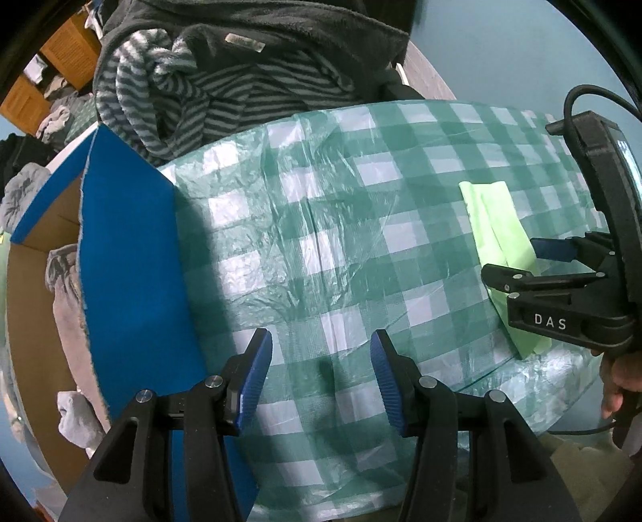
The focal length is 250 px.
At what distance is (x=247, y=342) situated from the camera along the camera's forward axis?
17.7 cm

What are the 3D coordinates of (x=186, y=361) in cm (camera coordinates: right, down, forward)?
(-9.6, 6.6, 15.1)

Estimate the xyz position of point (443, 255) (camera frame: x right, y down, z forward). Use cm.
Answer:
(10.0, -1.2, 18.0)

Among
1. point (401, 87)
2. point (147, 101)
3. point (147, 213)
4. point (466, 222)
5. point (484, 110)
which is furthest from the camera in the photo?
point (401, 87)

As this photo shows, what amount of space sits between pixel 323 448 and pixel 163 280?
7.05 inches

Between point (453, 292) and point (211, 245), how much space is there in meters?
0.201

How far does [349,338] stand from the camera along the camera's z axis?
0.174m

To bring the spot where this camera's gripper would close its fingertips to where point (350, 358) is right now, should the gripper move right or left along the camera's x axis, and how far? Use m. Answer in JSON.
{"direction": "right", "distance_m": 0.023}

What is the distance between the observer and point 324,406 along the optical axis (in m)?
0.166

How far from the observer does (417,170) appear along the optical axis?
0.193 m

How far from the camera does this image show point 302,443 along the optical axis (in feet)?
0.528

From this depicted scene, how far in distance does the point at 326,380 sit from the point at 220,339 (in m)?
0.088

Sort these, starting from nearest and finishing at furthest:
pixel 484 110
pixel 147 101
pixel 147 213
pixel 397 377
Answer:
pixel 397 377, pixel 147 213, pixel 484 110, pixel 147 101

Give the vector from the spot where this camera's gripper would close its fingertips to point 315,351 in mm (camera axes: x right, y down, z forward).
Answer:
(-3, 25, 43)

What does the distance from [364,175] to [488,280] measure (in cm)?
13.4

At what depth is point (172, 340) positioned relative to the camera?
5.66 inches

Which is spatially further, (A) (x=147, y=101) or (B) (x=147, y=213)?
(A) (x=147, y=101)

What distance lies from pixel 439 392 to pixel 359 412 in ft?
0.384

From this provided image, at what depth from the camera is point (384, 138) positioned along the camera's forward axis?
200 mm

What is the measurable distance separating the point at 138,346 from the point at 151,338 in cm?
1.6

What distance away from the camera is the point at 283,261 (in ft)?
0.610

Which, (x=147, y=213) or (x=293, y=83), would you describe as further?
(x=293, y=83)

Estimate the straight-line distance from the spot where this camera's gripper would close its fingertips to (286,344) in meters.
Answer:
0.055

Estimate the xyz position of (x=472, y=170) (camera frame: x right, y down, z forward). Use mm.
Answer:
(149, -97, 191)

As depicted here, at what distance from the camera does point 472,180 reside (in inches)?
7.47

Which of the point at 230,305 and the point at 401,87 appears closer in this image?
the point at 230,305

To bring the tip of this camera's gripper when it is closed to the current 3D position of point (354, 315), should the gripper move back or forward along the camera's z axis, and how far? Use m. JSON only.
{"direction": "forward", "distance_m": 0.046}
